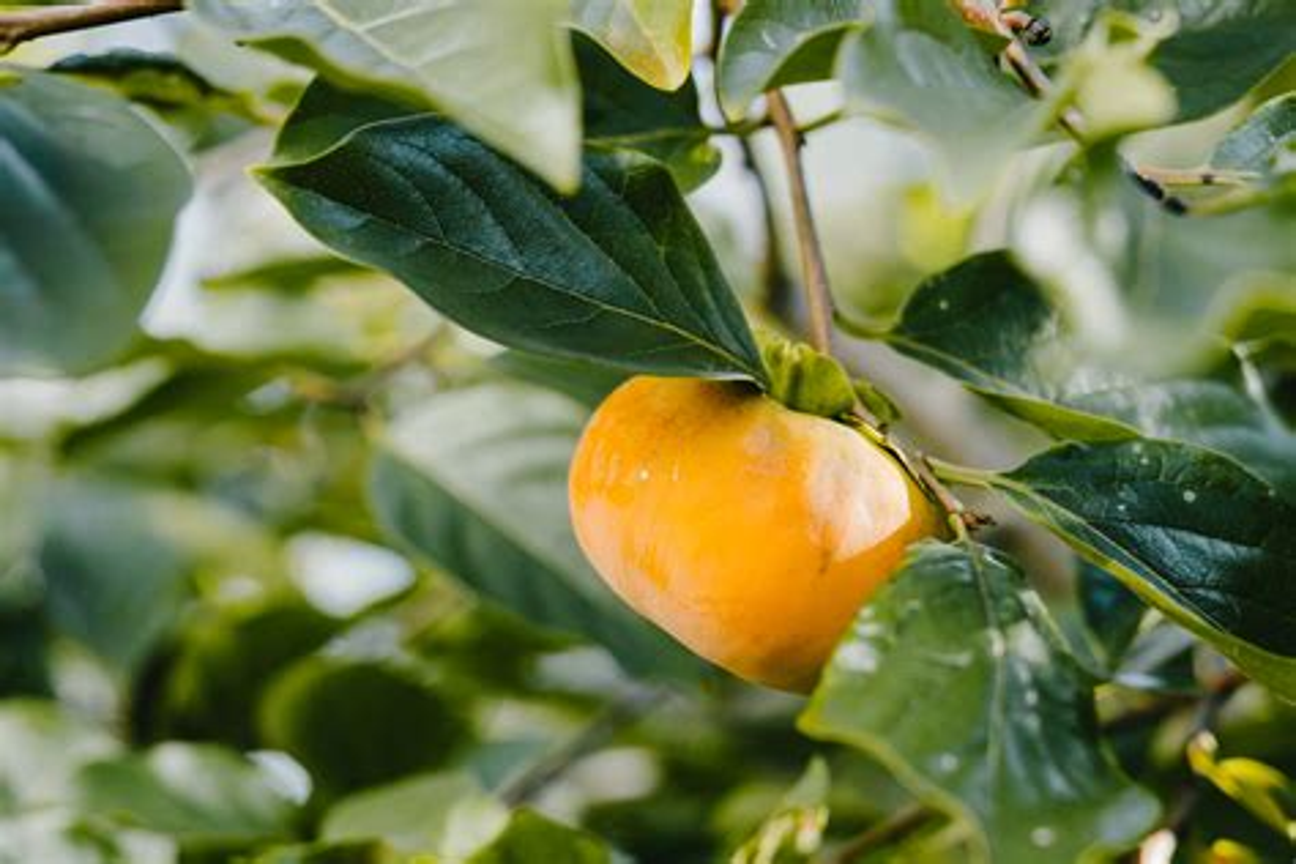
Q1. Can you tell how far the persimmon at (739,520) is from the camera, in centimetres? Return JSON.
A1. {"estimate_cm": 46.3}

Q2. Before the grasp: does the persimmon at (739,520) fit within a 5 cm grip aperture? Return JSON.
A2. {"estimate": false}

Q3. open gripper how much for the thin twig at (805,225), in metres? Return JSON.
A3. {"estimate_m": 0.004}

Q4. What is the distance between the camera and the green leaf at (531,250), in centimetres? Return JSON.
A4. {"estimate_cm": 49.7}

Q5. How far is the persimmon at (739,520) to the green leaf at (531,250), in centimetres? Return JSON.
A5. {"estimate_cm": 7.4}

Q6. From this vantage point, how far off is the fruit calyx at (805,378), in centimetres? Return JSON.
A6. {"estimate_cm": 49.4}

